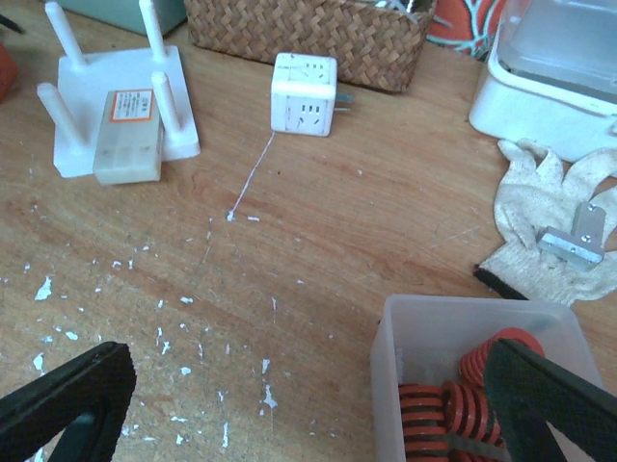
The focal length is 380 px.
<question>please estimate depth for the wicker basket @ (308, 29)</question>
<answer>14.7 in</answer>
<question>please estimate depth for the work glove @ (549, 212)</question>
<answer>13.2 in</answer>
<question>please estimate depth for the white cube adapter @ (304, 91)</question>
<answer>12.8 in</answer>
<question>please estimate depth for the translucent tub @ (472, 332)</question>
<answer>9.1 in</answer>
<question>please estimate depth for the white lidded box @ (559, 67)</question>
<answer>12.4 in</answer>
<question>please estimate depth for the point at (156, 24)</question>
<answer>14.4 in</answer>
